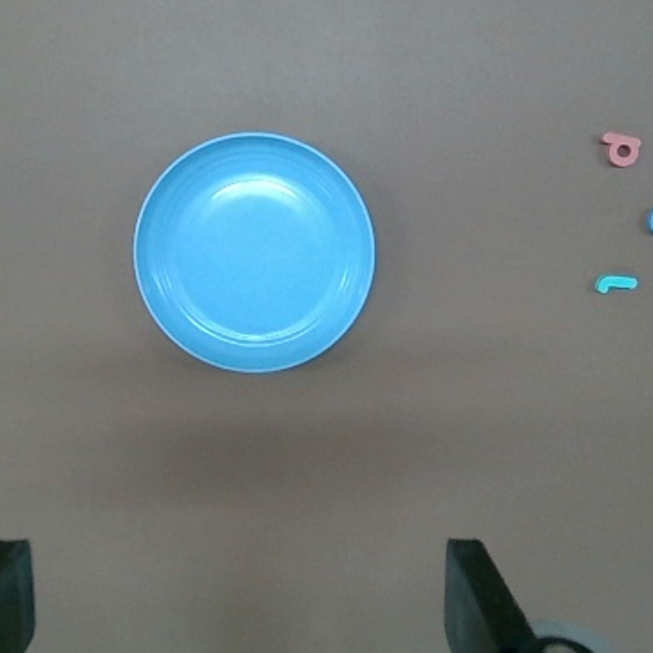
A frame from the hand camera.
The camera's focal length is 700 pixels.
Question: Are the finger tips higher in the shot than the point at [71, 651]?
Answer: yes

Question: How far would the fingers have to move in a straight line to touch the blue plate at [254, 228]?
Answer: roughly 44.1 cm

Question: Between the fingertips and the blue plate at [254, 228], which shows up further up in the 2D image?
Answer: the blue plate at [254, 228]

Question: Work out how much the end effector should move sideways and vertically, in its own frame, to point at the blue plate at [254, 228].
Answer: 1.7 cm to the left, 7.6 cm up

